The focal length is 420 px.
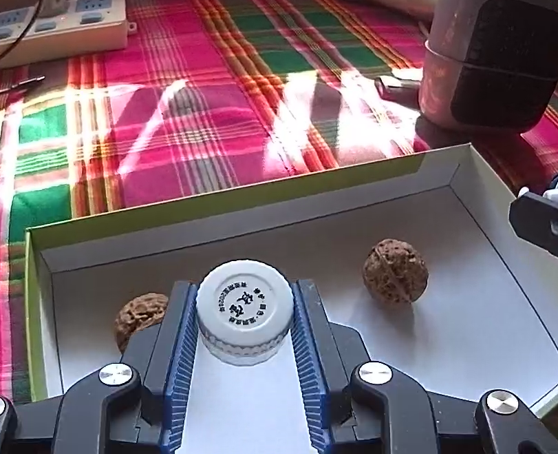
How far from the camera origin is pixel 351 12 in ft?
1.382

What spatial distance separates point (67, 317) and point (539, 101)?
337 mm

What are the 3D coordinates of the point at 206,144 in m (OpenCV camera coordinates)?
(-0.044, -0.050, 0.253)

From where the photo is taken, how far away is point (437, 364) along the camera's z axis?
0.183m

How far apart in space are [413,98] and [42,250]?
0.930ft

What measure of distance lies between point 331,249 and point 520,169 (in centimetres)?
17.9

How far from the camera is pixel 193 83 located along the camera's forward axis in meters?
0.293

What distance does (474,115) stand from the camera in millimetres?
274

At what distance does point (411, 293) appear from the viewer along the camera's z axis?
186 millimetres

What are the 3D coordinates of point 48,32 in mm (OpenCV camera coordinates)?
(-186, -156, 281)

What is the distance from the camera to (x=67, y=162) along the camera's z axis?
0.227m

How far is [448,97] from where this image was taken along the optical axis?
267mm

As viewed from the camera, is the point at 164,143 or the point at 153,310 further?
the point at 164,143

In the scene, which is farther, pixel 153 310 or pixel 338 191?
pixel 338 191

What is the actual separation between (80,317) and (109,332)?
1.5 centimetres

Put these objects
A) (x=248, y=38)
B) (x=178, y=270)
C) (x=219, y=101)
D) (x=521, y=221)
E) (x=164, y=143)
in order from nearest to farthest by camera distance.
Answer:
(x=521, y=221) < (x=178, y=270) < (x=164, y=143) < (x=219, y=101) < (x=248, y=38)

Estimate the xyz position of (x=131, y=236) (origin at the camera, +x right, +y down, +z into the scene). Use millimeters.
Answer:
(-67, 5, 186)

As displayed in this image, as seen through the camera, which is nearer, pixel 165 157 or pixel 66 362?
pixel 66 362

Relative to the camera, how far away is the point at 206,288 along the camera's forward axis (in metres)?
0.114

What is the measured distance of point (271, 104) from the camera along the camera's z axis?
28.9 cm

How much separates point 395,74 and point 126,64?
8.81 inches

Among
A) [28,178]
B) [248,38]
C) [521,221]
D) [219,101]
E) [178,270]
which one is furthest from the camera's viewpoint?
[248,38]

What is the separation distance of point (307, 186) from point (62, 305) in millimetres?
129
